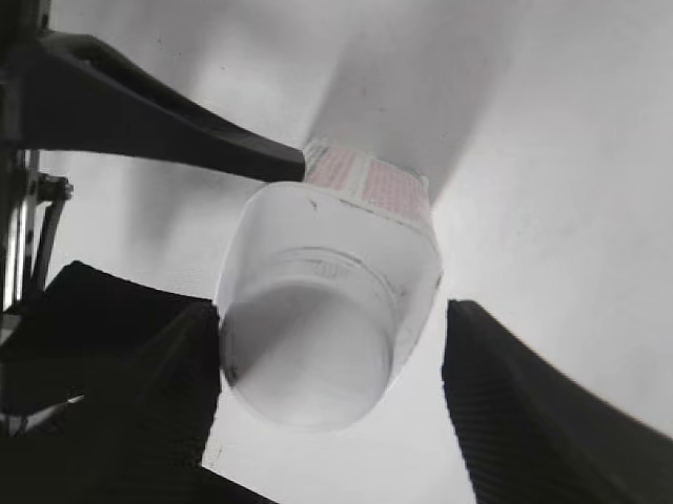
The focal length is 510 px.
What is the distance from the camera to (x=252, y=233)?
0.434 feet

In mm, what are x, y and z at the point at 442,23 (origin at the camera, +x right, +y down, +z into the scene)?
(40, -81, 200)

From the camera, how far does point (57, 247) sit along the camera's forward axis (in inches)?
10.28

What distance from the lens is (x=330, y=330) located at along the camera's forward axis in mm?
110

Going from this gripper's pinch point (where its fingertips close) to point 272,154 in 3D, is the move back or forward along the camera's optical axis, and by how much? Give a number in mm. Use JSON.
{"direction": "forward", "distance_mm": 21}

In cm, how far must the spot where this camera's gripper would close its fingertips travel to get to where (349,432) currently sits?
17.1

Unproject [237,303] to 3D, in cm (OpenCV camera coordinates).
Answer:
(-2.2, 1.6, 11.3)

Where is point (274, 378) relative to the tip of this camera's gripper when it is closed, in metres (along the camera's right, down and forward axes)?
(-0.013, 0.007, -0.005)

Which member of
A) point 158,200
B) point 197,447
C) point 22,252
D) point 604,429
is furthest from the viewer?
point 158,200

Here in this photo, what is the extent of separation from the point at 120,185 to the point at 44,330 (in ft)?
0.365

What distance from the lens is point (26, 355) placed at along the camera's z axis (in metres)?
0.136

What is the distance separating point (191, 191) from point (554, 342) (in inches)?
7.12

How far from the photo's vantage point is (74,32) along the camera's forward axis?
0.224 meters

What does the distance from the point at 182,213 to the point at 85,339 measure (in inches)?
4.09

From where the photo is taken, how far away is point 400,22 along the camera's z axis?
0.664ft

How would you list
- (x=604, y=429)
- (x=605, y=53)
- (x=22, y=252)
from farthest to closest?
(x=605, y=53)
(x=22, y=252)
(x=604, y=429)

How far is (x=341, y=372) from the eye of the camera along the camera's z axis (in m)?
0.113

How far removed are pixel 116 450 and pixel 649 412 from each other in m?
0.253

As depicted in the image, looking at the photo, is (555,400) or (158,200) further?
(158,200)

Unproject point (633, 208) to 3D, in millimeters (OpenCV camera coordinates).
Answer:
(120, -10, 212)

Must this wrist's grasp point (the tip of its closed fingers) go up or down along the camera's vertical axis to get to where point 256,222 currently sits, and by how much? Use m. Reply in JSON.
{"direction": "up", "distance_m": 0.028}

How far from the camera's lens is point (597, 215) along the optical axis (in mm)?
215

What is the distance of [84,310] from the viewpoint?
159 mm

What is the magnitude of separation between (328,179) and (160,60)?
0.116m

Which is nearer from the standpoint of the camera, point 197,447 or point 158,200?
point 197,447

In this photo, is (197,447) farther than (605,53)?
No

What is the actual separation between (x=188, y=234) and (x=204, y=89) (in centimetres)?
6.9
